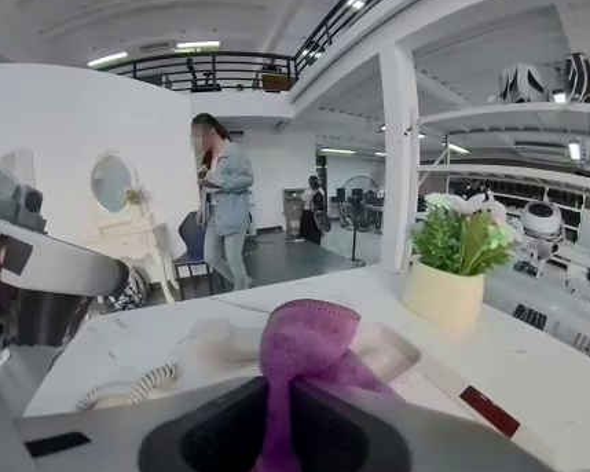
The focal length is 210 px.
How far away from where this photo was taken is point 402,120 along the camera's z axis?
1704mm

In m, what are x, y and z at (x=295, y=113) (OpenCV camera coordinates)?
(0.020, -2.385, 3.872)

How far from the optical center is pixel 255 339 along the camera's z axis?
216mm

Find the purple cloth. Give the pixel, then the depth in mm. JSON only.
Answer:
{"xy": [306, 332], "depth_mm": 107}

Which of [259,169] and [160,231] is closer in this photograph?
[160,231]

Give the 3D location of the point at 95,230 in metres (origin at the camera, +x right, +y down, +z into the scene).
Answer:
(-2.030, -0.148, 1.629)

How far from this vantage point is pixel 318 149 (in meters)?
5.413

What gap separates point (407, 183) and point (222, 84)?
398.7 centimetres

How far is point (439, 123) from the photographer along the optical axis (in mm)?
1586

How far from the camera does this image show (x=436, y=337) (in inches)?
8.93

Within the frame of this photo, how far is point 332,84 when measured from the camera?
8.543 ft

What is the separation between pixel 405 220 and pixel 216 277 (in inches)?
82.49

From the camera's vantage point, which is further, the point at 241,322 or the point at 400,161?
the point at 400,161

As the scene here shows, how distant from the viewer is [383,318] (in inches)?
11.12

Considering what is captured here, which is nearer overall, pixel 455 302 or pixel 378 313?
pixel 455 302

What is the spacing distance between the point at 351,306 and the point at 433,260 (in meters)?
0.147

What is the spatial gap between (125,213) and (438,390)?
251.7 centimetres

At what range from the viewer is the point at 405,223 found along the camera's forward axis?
6.299 feet
